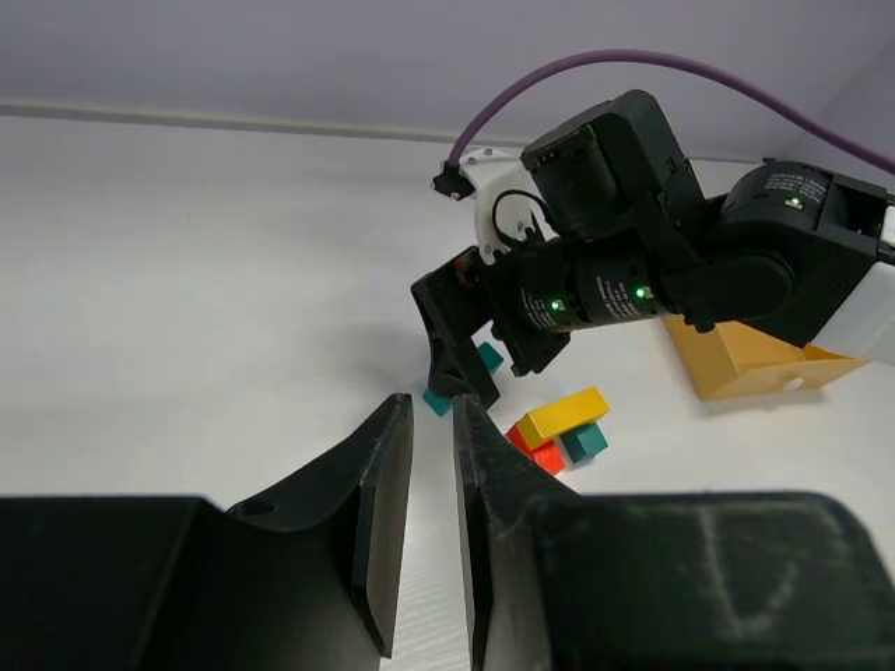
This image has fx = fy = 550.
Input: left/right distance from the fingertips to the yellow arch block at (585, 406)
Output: The side offset from the fingertips to the yellow arch block at (585, 406) works out to 117 millimetres to the right.
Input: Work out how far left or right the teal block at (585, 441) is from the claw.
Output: Laterally, the teal block at (585, 441) lies away from the gripper tips by 120 millimetres to the right.
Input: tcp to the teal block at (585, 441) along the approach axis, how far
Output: Projected onto the approach axis, the distance from the fingertips to the teal block at (585, 441) comes to 146 millimetres.
